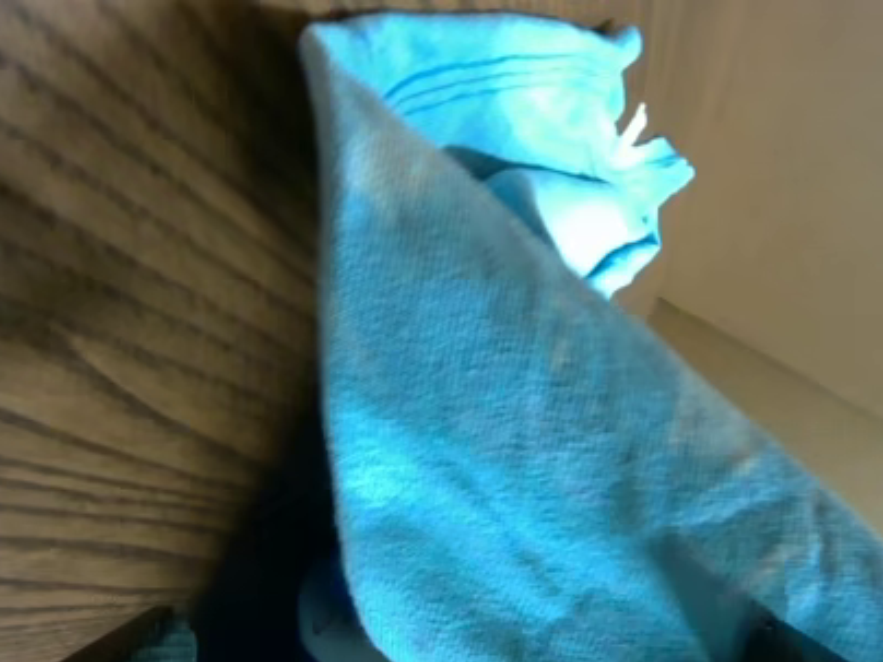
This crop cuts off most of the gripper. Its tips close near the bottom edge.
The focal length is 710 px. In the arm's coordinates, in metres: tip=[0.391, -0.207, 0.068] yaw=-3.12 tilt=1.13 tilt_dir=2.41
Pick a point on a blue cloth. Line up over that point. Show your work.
Blue cloth: at (514, 438)
Going straight down, the gripper lands at: (466, 646)
Offset right in the picture ~ 0.022 m
Offset up in the picture ~ 0.016 m
Picture right, in the arm's axes = (cos(yaw), sin(yaw)) = (cos(-3.12), sin(-3.12)) = (-1.000, -0.022)
Picture up, in the arm's axes = (-sin(yaw), cos(yaw)) = (0.022, -1.000)
Move = offset right * picture right + offset up * picture up = 0.022 * (-1.000, -0.022) + 0.016 * (0.022, -1.000) = (-0.022, -0.016) m
Goal = tip + move = (0.391, -0.207) + (-0.022, -0.016) = (0.369, -0.223) m
Distance to move = sqrt((-0.022)**2 + (-0.016)**2) = 0.027 m
Lined up before moving (within 0.02 m)? 0.027 >= 0.02, so no
